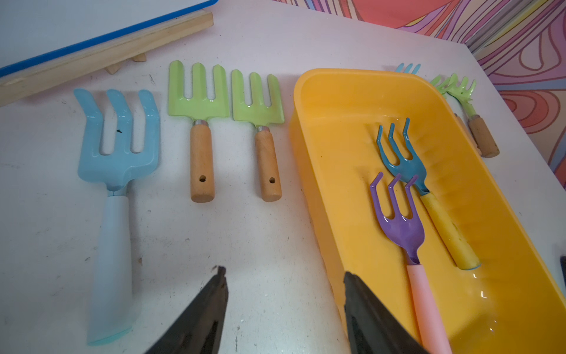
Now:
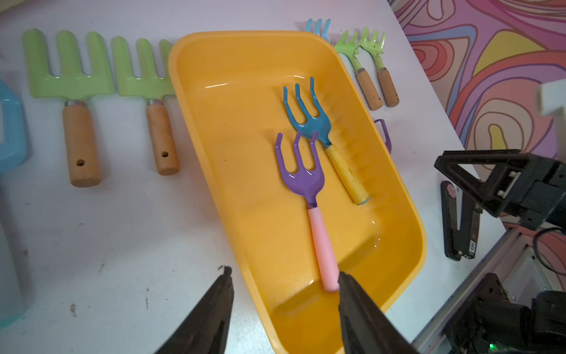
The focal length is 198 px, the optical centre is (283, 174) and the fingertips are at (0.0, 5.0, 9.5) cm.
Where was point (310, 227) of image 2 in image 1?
[410, 287]
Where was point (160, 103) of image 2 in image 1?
[268, 130]
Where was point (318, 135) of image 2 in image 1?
[416, 180]
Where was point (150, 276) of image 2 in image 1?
[242, 312]
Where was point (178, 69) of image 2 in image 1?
[301, 99]
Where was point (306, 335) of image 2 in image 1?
out of view
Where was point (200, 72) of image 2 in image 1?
[314, 103]
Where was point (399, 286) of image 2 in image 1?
out of view
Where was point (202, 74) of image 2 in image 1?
[315, 106]
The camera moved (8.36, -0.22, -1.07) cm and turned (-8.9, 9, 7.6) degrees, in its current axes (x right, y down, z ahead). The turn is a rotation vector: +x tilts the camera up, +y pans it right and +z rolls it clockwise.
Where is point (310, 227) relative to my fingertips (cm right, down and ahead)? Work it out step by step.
In image 1: (410, 287)
Lens distortion: small
With the camera's turn undone = (410, 287) rotated by (8.9, -9, -7.6) degrees = (373, 229)
Disparity in x = 373 − 310 = 63 px
Pixels from centre = 373 − 283 = 90 px
Depth = (focal length × move right − pixels from centre × move ahead) ÷ disparity = (198 × 8.36 − 90 × (-1.07)) ÷ 63 = (1655.28 − (-96.3)) ÷ 63 = 1751.58 ÷ 63 = 27.8 cm
Right of the camera ≈ 3.9 cm
Down from the camera ≈ 7.0 cm
Offset = (right, down, depth) − fingertips = (3.9, 7.0, 27.8) − (0.0, 5.0, 9.5) = (3.9, 2.0, 18.3) cm
Between the fingers? no
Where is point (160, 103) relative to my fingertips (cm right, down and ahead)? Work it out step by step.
In image 1: (268, 130)
Lens distortion: small
With the camera's turn undone = (268, 130) rotated by (8.9, -9, -7.6) degrees = (226, 99)
Disparity in x = 226 − 160 = 66 px
Pixels from centre = 226 − 283 = -57 px
Depth = (focal length × move right − pixels from centre × move ahead) ÷ disparity = (198 × 8.36 − (-57) × (-1.07)) ÷ 66 = (1655.28 − 60.99) ÷ 66 = 1594.29 ÷ 66 = 24.2 cm
Right of the camera ≈ -15.0 cm
Down from the camera ≈ -8.2 cm
Offset = (right, down, depth) − fingertips = (-15.0, -8.2, 24.2) − (0.0, 5.0, 9.5) = (-15.0, -13.2, 14.7) cm
Between the fingers? no
